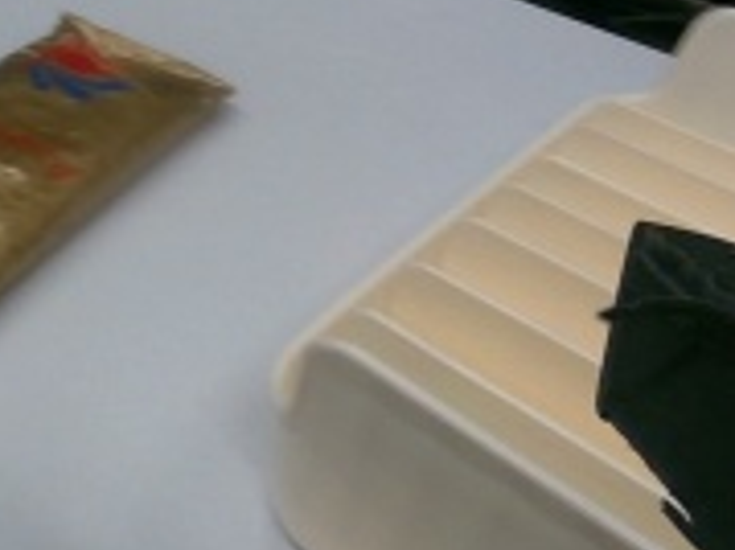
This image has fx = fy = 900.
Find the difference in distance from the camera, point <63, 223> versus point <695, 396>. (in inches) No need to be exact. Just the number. 9
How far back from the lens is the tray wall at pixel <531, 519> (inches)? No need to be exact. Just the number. 7
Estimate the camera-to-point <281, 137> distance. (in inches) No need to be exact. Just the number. 16
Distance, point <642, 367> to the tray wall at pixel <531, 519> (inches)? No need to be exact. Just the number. 3
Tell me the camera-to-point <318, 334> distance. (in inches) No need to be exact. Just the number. 9
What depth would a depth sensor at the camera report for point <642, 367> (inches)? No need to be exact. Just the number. 4
